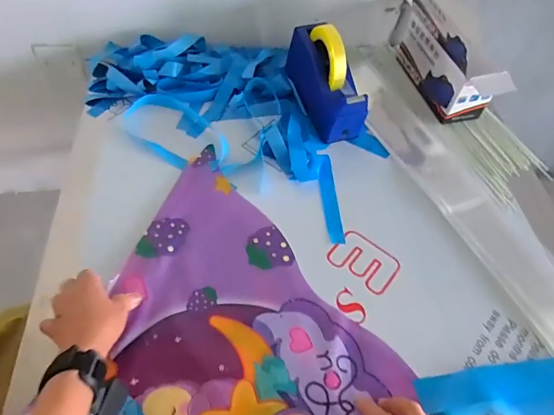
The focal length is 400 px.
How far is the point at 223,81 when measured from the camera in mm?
757

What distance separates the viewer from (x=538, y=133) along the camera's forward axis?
128.0 centimetres

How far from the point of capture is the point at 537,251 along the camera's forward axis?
618 millimetres

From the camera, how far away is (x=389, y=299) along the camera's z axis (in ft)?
1.835

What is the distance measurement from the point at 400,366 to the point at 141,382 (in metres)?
0.315

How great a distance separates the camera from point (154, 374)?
0.472 meters

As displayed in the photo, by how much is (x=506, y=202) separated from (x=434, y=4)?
343 mm

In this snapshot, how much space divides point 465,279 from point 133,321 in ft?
1.469

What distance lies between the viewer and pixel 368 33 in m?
0.856

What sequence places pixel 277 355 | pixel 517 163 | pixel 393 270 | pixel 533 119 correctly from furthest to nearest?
pixel 533 119, pixel 517 163, pixel 393 270, pixel 277 355

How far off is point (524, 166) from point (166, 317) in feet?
2.065

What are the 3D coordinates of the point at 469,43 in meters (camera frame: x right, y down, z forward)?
(0.290, -0.249, 0.636)

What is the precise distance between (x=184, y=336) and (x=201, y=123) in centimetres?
39.2

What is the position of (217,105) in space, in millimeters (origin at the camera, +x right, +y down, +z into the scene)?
(-113, -190, 743)

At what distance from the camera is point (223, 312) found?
52.5 centimetres

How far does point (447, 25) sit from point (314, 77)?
0.224 m

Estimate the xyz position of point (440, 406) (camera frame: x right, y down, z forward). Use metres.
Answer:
(0.188, 0.231, 0.483)

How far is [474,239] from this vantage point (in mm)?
615

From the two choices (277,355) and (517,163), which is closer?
(277,355)

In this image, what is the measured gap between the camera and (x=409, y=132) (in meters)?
0.793

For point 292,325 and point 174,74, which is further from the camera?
point 174,74

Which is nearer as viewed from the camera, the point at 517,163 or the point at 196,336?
the point at 196,336

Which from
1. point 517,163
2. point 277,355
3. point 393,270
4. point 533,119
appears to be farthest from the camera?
point 533,119
